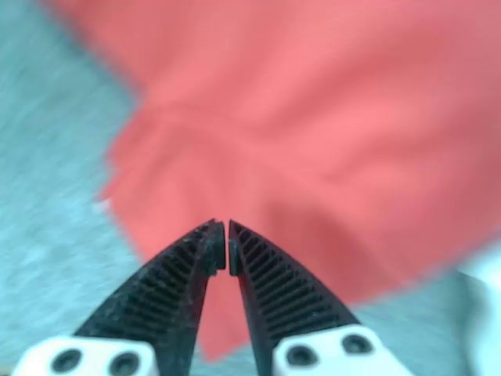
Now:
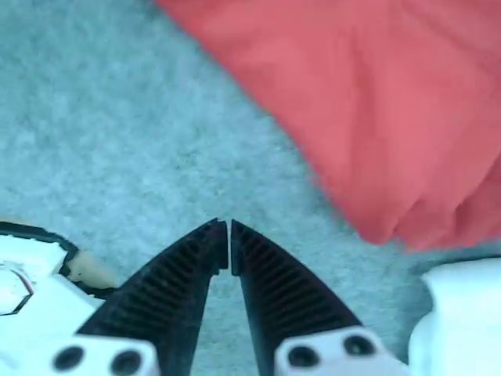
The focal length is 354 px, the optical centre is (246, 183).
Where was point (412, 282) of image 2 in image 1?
[465, 291]
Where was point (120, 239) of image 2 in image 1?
hidden
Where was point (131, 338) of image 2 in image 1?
on the gripper
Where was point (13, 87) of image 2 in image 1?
[21, 201]
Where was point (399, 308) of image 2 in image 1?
[461, 325]
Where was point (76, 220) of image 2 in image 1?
hidden
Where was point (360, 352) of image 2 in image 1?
on the gripper
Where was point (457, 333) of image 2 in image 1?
out of view
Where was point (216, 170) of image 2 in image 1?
hidden
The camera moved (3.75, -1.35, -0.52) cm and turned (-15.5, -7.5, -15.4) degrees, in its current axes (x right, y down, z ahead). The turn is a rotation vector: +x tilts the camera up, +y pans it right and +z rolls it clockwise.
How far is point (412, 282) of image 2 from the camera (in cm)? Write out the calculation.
In image 1: (465, 291)
Lens distortion: small
Without the rotation = (465, 291) rotated by (15.5, 7.5, 15.4) degrees = (491, 258)
Disparity in x = 491 − 412 = 79 px
Pixels from centre = 491 − 246 = 245 px
Depth = (focal length × move right − pixels from centre × move ahead) / disparity = (354 × 3.75 − 245 × (-0.52)) / 79 = (1327.5 − (-127.4)) / 79 = 1454.9 / 79 = 18.4 cm
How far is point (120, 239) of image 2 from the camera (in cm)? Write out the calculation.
In image 1: hidden, so can't triangulate
Estimated depth ≈ 20.7 cm
